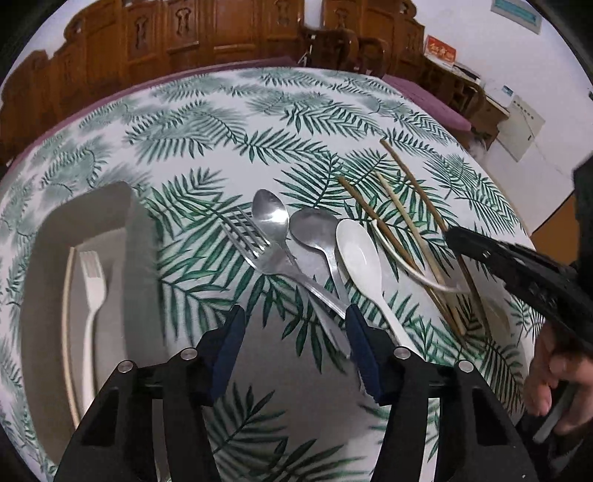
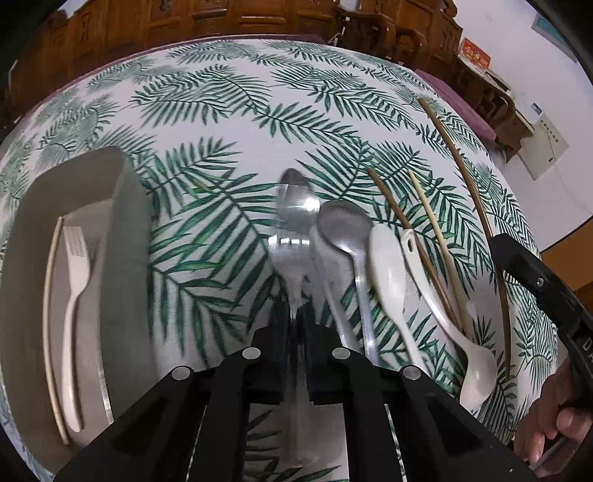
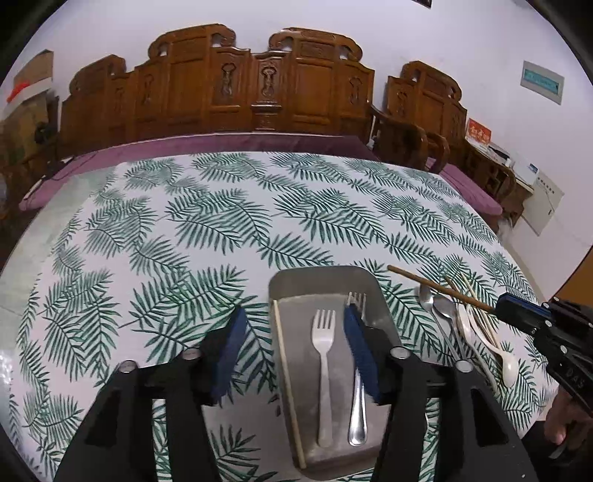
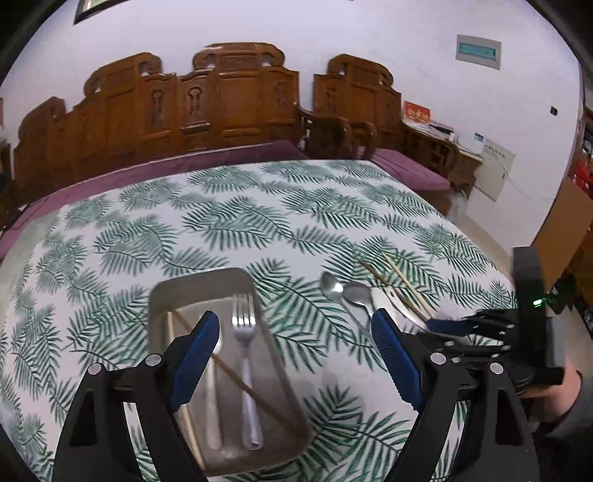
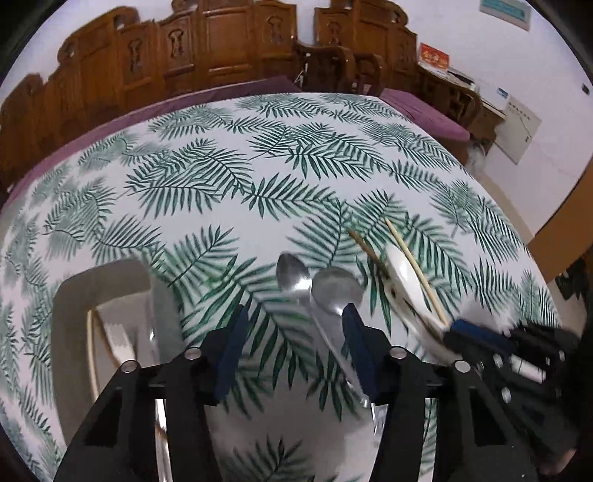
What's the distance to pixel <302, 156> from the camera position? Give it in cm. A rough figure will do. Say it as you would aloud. thirty-one centimetres
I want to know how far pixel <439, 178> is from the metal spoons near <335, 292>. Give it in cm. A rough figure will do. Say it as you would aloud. twenty-nine centimetres
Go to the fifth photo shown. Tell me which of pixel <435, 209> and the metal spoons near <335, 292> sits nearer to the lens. the metal spoons near <335, 292>
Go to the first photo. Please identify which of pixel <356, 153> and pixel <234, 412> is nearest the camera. pixel <234, 412>
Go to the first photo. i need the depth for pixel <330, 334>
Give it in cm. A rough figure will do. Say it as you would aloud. fifteen centimetres
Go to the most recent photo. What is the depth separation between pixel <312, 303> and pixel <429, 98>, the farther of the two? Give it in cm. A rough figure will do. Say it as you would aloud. seventy-eight centimetres
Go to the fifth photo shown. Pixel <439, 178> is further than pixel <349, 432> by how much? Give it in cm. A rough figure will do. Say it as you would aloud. nineteen centimetres
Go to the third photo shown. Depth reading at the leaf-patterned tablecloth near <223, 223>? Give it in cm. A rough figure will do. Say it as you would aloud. thirty-six centimetres
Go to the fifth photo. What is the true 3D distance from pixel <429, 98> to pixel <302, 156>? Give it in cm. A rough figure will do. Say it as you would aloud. one hundred thirty centimetres
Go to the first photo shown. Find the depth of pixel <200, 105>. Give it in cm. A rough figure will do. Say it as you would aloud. thirty centimetres
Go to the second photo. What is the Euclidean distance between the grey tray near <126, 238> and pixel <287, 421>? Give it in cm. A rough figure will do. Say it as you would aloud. fourteen centimetres
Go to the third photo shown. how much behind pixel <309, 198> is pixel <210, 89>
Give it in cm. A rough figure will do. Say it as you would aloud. forty-eight centimetres
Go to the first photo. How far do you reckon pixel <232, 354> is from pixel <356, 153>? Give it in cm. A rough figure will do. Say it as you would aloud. twenty-six centimetres
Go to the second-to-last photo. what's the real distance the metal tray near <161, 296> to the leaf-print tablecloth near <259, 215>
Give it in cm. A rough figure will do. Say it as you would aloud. twenty-six centimetres
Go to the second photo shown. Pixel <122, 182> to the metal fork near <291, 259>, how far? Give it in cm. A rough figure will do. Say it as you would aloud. eleven centimetres
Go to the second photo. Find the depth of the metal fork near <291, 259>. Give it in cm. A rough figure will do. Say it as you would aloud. fourteen centimetres
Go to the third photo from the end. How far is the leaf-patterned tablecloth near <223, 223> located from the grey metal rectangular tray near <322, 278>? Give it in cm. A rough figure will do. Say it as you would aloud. twenty centimetres
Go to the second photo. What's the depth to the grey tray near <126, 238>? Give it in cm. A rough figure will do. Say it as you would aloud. ten centimetres
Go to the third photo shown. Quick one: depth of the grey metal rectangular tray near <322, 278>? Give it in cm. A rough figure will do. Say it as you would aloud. twenty-six centimetres
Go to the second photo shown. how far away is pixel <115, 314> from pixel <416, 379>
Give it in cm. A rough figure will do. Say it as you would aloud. twelve centimetres
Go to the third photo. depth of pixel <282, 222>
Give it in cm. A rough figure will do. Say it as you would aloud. thirty-eight centimetres
